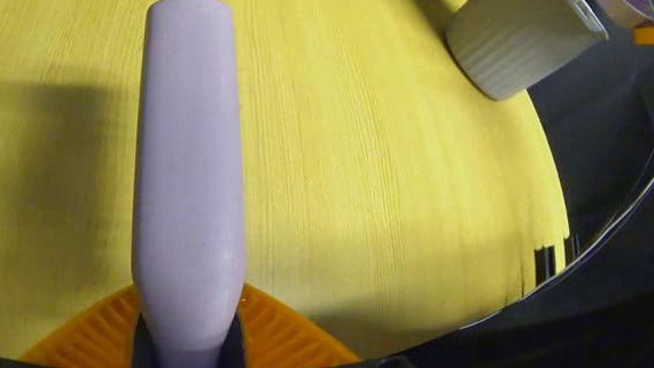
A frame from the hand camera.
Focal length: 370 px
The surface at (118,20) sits 22.8 cm from the camera.
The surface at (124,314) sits 10.4 cm from the camera.
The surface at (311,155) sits 29.0 cm from the camera.
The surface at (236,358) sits 9.6 cm from the camera.
